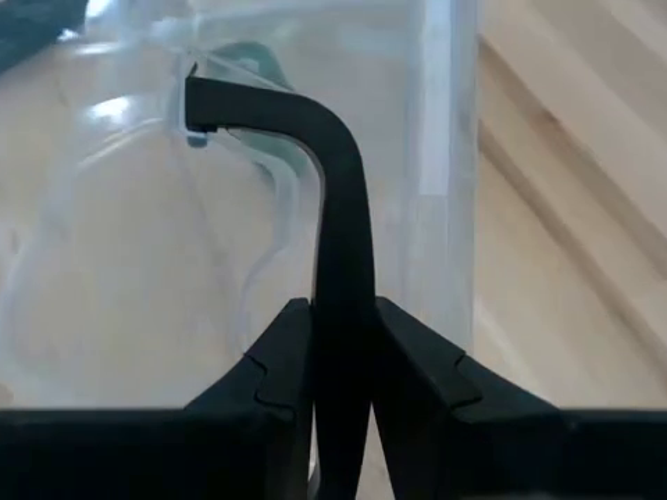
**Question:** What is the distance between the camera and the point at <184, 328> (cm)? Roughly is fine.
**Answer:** roughly 35 centimeters

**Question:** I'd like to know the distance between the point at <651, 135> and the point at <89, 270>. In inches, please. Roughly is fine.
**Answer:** roughly 18 inches

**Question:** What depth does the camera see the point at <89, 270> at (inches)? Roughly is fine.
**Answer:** roughly 15 inches

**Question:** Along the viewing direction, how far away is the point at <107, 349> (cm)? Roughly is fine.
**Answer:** roughly 35 centimeters

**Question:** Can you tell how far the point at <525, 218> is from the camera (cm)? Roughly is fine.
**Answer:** roughly 33 centimeters

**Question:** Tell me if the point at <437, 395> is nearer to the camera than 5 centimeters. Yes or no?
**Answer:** no

